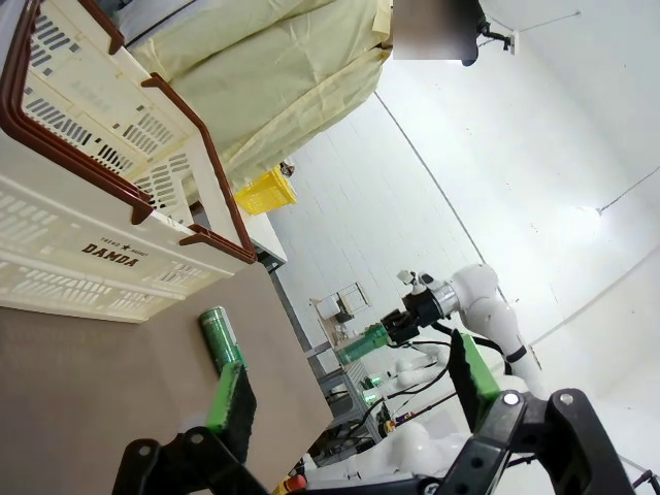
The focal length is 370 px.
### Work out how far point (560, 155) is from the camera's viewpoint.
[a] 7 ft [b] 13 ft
b

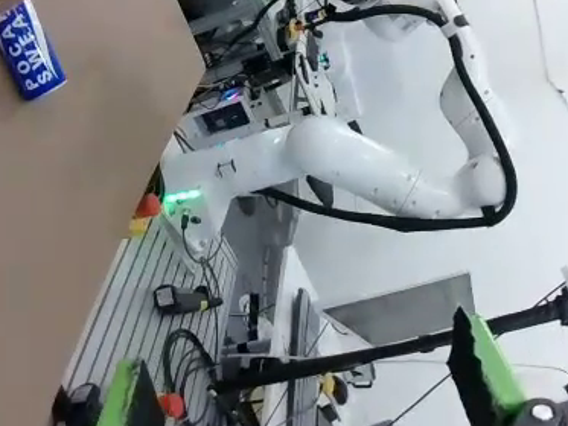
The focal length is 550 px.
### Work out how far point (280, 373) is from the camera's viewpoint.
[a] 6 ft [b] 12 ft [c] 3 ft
c

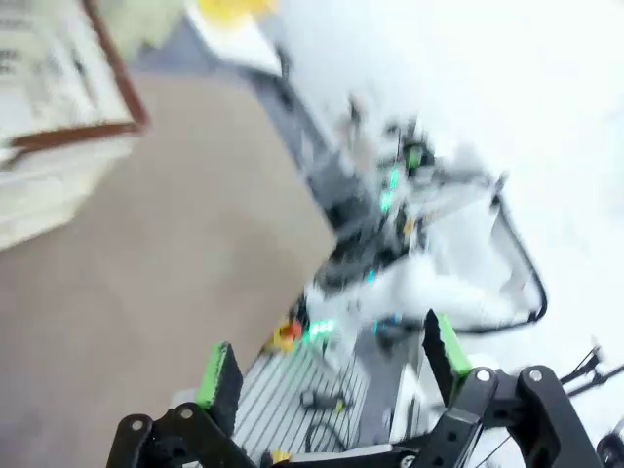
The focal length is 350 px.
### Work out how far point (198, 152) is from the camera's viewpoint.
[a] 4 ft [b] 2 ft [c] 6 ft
b

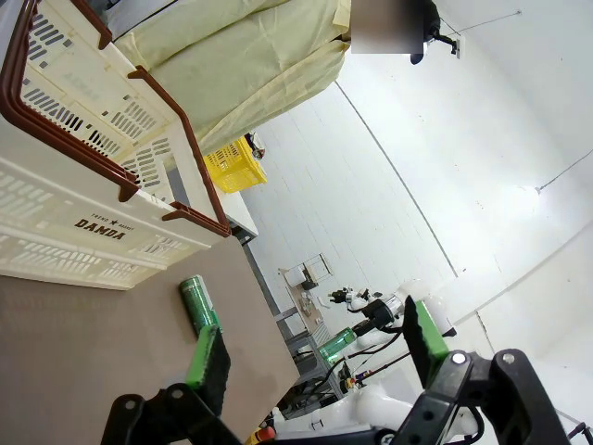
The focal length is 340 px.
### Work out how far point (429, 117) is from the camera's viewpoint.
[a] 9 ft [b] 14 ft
b

